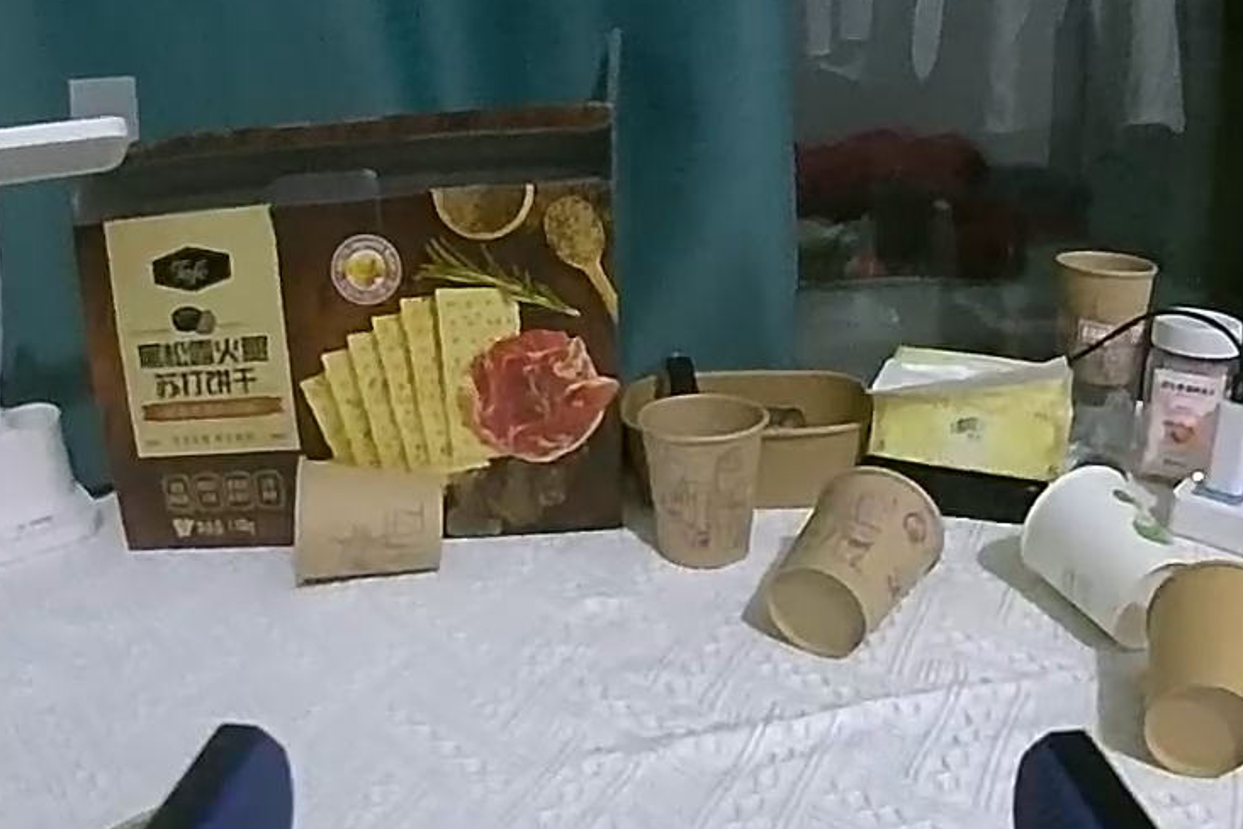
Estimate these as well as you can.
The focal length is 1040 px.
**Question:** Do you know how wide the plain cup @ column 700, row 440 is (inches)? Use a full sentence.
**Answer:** The true width of the plain cup @ column 700, row 440 is 2.3 inches.

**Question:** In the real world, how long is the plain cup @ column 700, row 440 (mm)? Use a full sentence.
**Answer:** The maximum extent of the plain cup @ column 700, row 440 is roughly 102 millimetres.

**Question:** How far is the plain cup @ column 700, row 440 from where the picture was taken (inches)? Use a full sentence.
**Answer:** The distance between the lens and the plain cup @ column 700, row 440 is 21.9 inches.

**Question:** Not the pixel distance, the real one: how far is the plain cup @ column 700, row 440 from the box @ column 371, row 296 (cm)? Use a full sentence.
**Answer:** The 3D distance between the plain cup @ column 700, row 440 and the box @ column 371, row 296 comes to 20.5 centimetres.

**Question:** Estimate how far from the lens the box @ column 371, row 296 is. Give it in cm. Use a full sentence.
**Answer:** Looking through the camera, the box @ column 371, row 296 is about 57.9 centimetres away.

